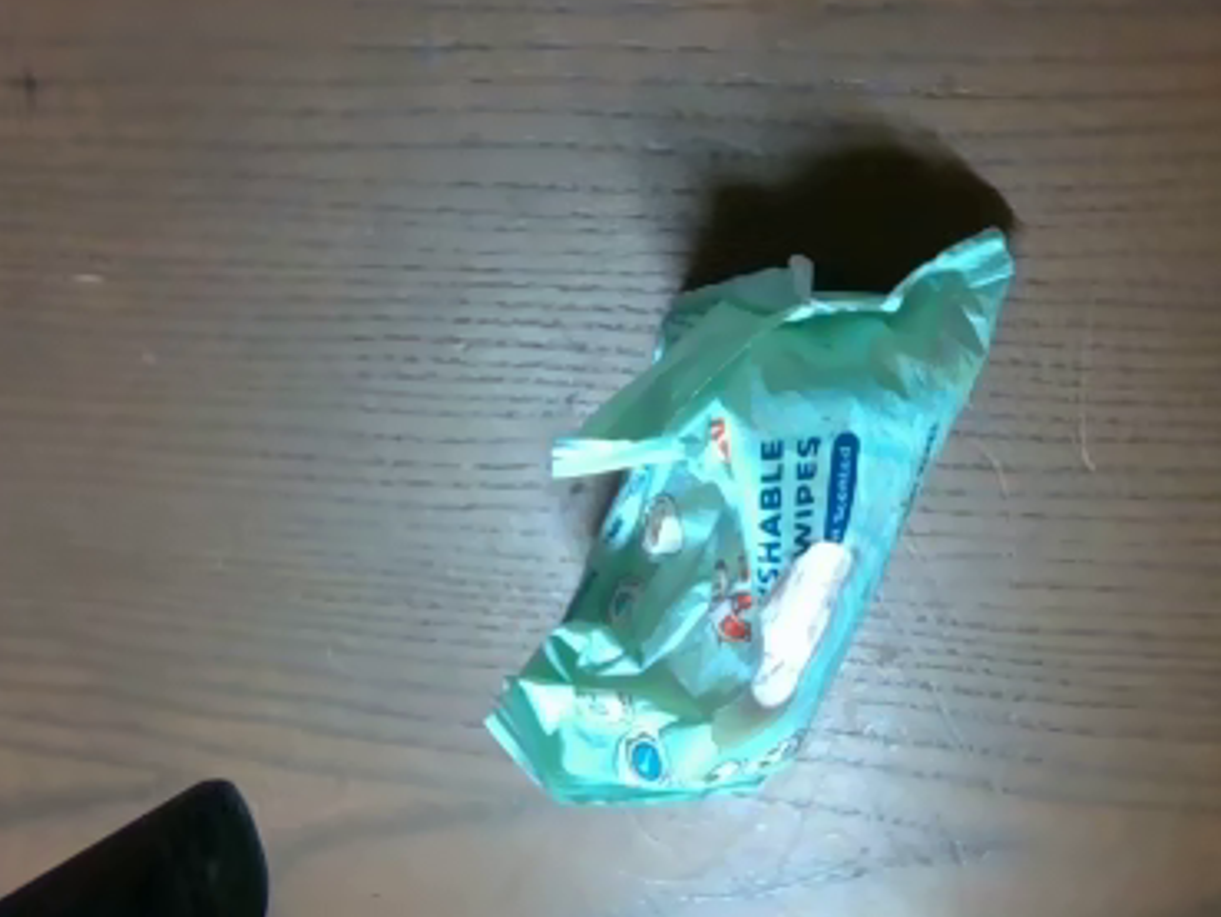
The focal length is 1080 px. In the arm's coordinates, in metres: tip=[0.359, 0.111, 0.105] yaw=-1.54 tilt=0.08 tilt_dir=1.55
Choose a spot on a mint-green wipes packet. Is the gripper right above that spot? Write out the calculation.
Mint-green wipes packet: pixel (749, 537)
Where the gripper would land: (809, 491)
Offset right in the picture: about -0.009 m
Offset up in the picture: about -0.007 m
Picture right, in the arm's axes = (cos(yaw), sin(yaw)) = (cos(-1.54), sin(-1.54)) = (0.031, -1.000)
Picture up, in the arm's axes = (-sin(yaw), cos(yaw)) = (1.000, 0.031)
Move = offset right * picture right + offset up * picture up = -0.009 * (0.031, -1.000) + (-0.007) * (1.000, 0.031) = (-0.007, 0.009) m
Target = tip + move = (0.359, 0.111) + (-0.007, 0.009) = (0.352, 0.120) m
Distance to move = sqrt((-0.007)^2 + 0.009^2) = 0.011 m
Lined up (within 0.02 m)? 0.011 < 0.02, so yes
